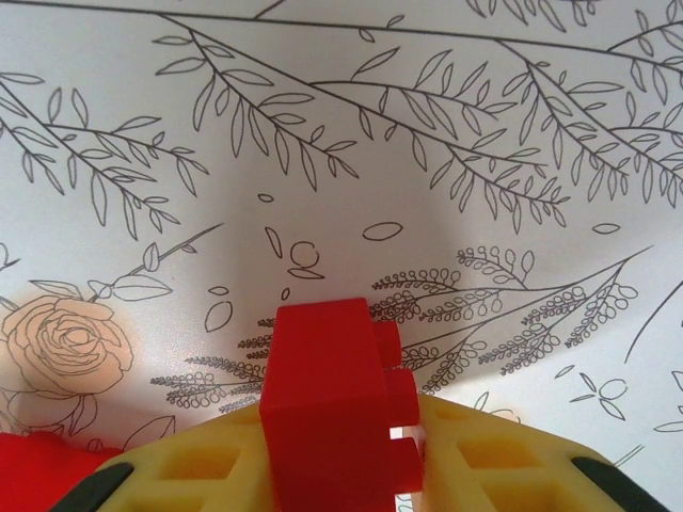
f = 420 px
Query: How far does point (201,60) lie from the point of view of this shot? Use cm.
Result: 7.1 cm
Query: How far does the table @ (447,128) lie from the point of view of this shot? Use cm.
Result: 7.8 cm
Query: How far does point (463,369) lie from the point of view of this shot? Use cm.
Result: 9.9 cm
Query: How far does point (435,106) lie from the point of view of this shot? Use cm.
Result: 7.6 cm
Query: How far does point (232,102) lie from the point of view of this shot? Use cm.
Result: 7.4 cm
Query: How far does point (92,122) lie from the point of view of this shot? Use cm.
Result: 7.4 cm
